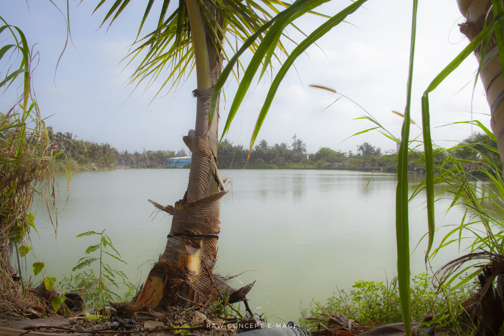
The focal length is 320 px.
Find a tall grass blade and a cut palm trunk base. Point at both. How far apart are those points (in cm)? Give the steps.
Tall grass blade: pixel (428, 167), depth ≈ 91.3 cm
Cut palm trunk base: pixel (192, 228), depth ≈ 218.6 cm
Offset across the image ≈ 99.9 cm
Depth offset = 218.6 - 91.3 = 127.3 cm
Total distance = √(offset across the image² + depth offset²) = √(99.9² + 127.3²) = 161.8 cm
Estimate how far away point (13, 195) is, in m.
1.833
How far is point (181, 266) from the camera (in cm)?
208.6
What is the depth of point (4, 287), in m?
1.870
